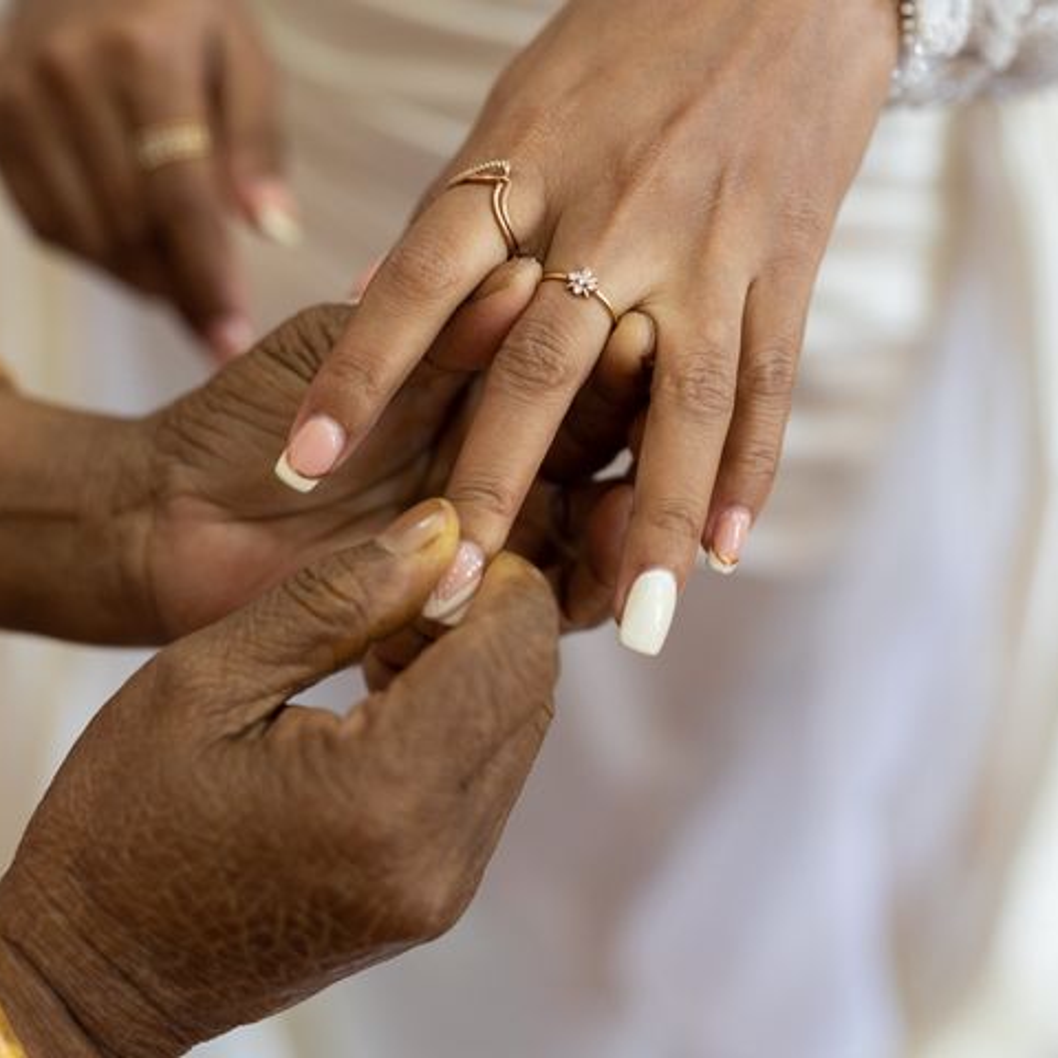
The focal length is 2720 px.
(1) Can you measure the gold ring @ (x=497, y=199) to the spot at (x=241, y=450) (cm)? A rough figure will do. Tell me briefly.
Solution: 8 cm or so.
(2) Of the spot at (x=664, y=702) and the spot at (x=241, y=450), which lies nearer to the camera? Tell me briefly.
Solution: I'd say the spot at (x=241, y=450).
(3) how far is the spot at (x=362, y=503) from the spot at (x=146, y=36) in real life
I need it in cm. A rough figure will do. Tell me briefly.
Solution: I get 20 cm.
